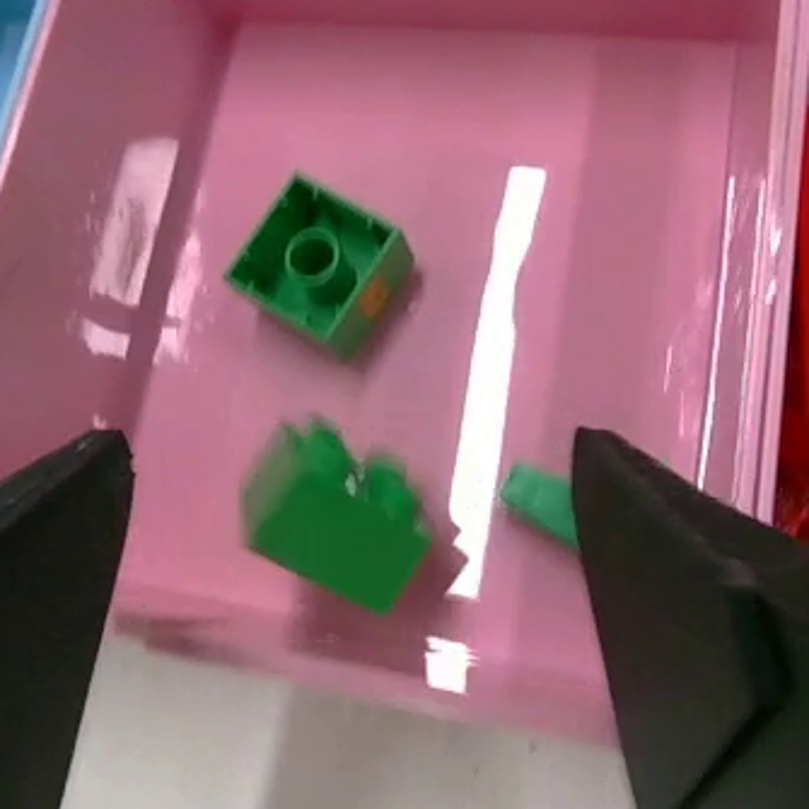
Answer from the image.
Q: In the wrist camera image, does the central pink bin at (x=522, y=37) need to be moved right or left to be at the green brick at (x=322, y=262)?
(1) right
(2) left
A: 2
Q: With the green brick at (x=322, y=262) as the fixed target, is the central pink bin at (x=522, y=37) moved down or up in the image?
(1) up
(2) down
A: 2
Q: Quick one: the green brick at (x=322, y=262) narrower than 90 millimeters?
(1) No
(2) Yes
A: 2
